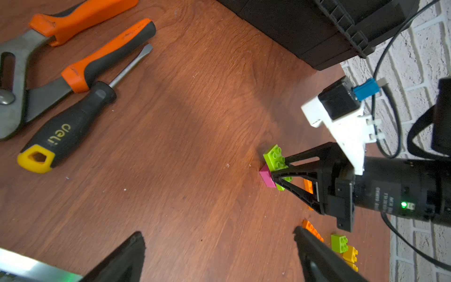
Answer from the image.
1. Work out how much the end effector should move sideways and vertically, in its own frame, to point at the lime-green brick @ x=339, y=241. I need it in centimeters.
Right: 27.0cm, down: 25.9cm
